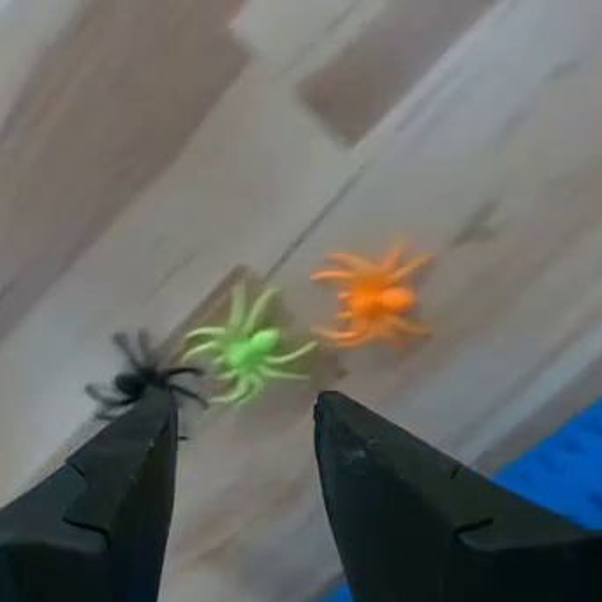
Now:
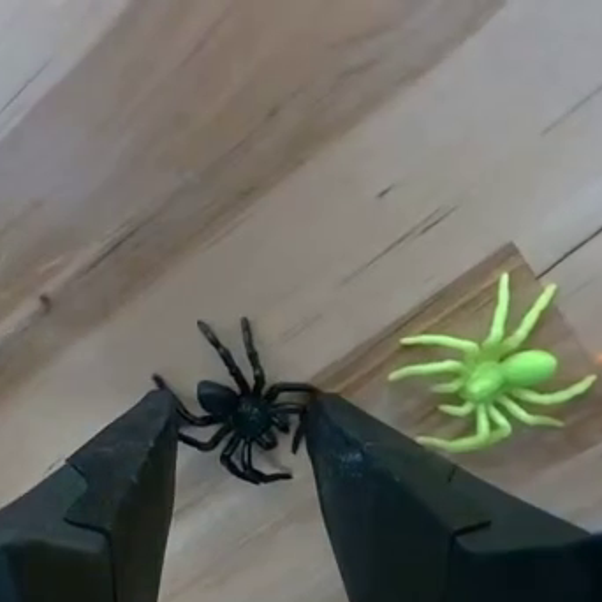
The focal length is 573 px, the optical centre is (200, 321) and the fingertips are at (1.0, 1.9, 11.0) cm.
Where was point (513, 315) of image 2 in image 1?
[248, 309]
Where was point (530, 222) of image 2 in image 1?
[249, 250]
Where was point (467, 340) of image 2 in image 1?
[219, 328]
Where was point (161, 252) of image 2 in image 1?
[29, 298]
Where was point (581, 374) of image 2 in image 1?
[304, 341]
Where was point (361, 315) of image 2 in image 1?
[163, 321]
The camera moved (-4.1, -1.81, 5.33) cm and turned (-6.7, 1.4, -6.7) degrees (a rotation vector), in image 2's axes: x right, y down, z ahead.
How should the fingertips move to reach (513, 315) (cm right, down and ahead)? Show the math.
Same point in image 1: (248, 309)
Lens distortion: small
With the camera's turn undone = (248, 309) rotated by (6.7, -1.4, 6.7) degrees = (239, 247)
Disparity in x = 239 - 513 = -274 px
Pixels from centre = 239 - 200 = 39 px
Depth = (focal length * move right - pixels from centre * move ahead) / disparity = (573 * (-4.1) - 39 * 5.33) / (-274) = (-2349.3 - 207.87) / (-274) = -2557.17 / (-274) = 9.3 cm
Right of the camera = (x - centre x) * depth / focal length = (513 - 200) * 9.3 / 573 = 5.1 cm
Down from the camera = (y - centre y) * depth / focal length = (315 - 321) * 9.3 / 573 = -0.1 cm
Offset = (right, down, depth) - fingertips = (5.1, -0.1, 9.3) - (1.0, 1.9, 11.0) = (4.1, -2.0, -1.7) cm
Between the fingers? no
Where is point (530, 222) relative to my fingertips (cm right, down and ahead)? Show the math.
Same point in image 1: (249, 250)
Lens distortion: small
With the camera's turn undone = (249, 250) rotated by (6.7, -1.4, 6.7) degrees = (248, 187)
Disparity in x = 248 - 530 = -282 px
Pixels from centre = 248 - 200 = 48 px
Depth = (focal length * move right - pixels from centre * move ahead) / disparity = (573 * (-4.1) - 48 * 5.33) / (-282) = (-2349.3 - 255.84) / (-282) = -2605.14 / (-282) = 9.2 cm
Right of the camera = (x - centre x) * depth / focal length = (530 - 200) * 9.2 / 573 = 5.3 cm
Down from the camera = (y - centre y) * depth / focal length = (222 - 321) * 9.2 / 573 = -1.6 cm
Offset = (right, down, depth) - fingertips = (5.3, -1.6, 9.2) - (1.0, 1.9, 11.0) = (4.3, -3.5, -1.8) cm
Between the fingers? no
